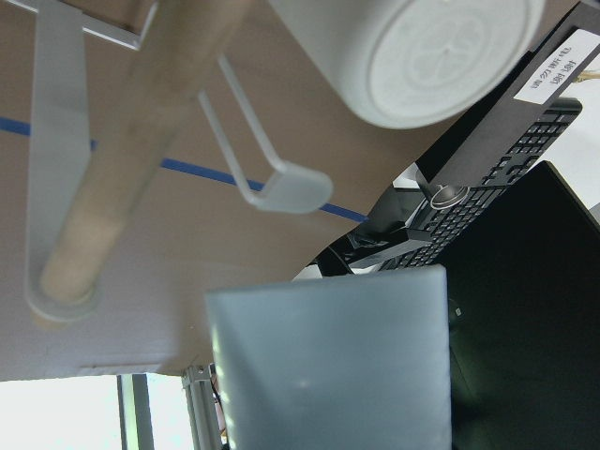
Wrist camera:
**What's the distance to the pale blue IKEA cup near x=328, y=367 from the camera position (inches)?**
4.2 inches

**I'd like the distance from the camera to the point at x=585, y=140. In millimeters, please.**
684 millimeters

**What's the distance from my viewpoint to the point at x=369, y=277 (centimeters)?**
10.7 centimeters

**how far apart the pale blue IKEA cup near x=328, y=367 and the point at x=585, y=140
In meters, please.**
0.748 meters

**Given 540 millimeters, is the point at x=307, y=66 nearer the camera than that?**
yes

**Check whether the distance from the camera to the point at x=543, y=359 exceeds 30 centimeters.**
yes

